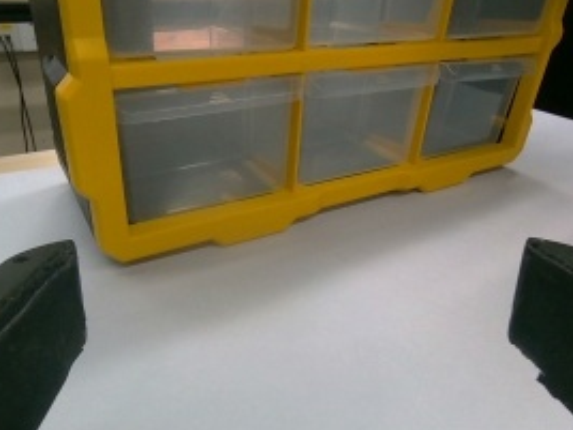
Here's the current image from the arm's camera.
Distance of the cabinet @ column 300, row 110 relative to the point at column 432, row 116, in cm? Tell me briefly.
Just about 14.0cm.
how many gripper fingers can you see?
Two fingers
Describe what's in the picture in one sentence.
A yellow-framed organizer with clear plastic drawers stands on a white surface, with two dark gripper fingers at the sides of the view.
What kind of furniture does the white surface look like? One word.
Table
